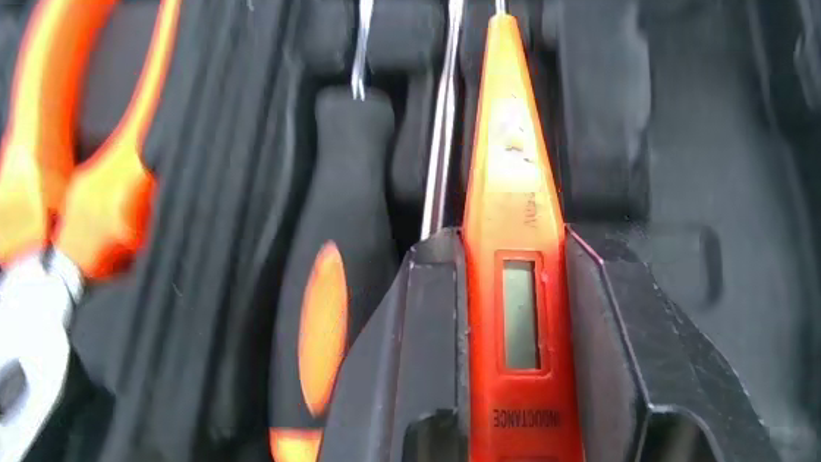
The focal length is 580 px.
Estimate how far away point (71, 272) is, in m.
0.122
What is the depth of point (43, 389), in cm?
11.6
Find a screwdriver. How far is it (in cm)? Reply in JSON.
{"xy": [320, 302], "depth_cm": 11.3}
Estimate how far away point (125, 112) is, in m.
0.140
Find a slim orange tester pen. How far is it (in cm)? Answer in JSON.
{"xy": [510, 302], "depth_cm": 8.5}
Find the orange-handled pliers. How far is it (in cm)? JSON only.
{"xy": [106, 206], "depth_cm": 12.4}
